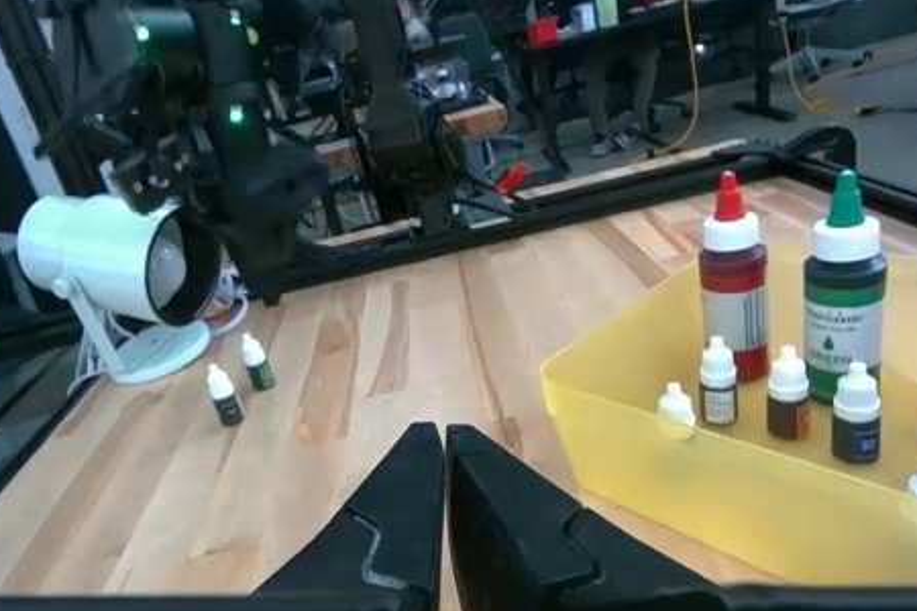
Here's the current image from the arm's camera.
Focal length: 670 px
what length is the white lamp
17.9cm
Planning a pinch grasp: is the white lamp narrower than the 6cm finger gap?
no
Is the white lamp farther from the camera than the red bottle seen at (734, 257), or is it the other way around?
the white lamp
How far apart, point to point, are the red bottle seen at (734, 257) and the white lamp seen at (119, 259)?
45.1cm
